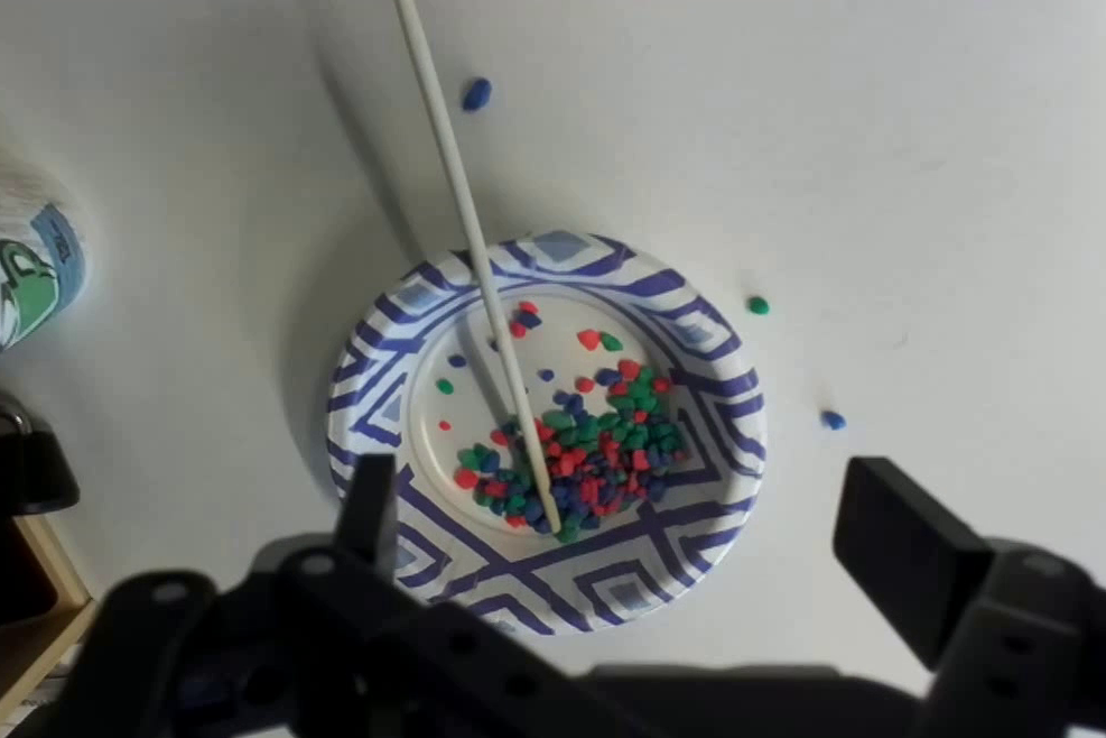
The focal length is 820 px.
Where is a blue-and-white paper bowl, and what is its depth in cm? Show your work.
Pixel: (706, 338)
Endpoints: (331, 484), (761, 391)
Span in the image = √((761 − 331)² + (484 − 391)²) = 440 px
True span ≈ 14.9 cm
Depth = focal length × true span / span in the image = 820 × 14.9 / 440 = 27.8 cm
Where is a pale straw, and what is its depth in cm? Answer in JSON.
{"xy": [480, 264], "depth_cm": 25.4}
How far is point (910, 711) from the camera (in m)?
0.09
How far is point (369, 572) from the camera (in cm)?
11.6
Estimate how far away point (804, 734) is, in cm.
8.7
